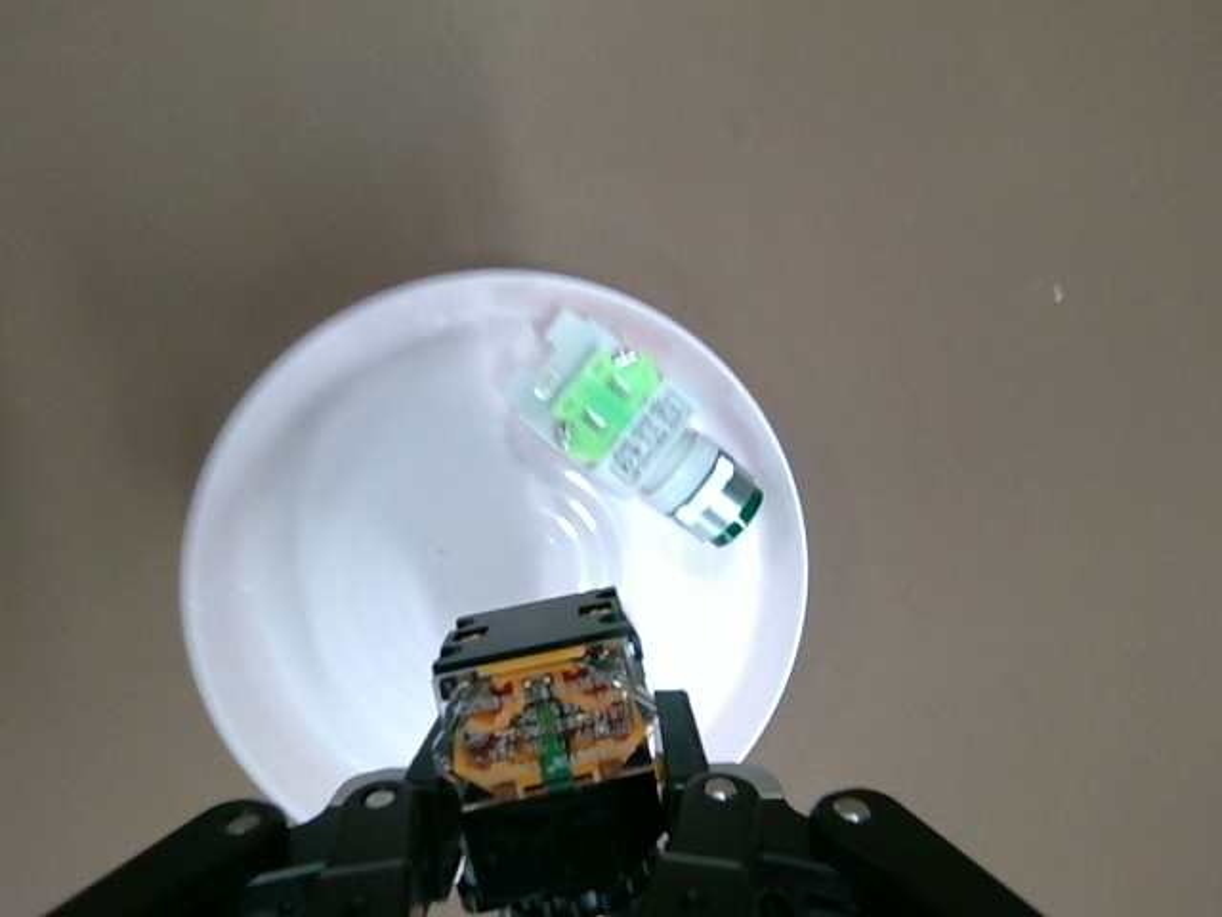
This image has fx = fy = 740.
**Question:** Along the camera axes (x right, y down, z forward), how far is the green component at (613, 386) from the camera in each direction? Give signed values in inches.
**Answer:** (0.0, -0.8, 8.3)

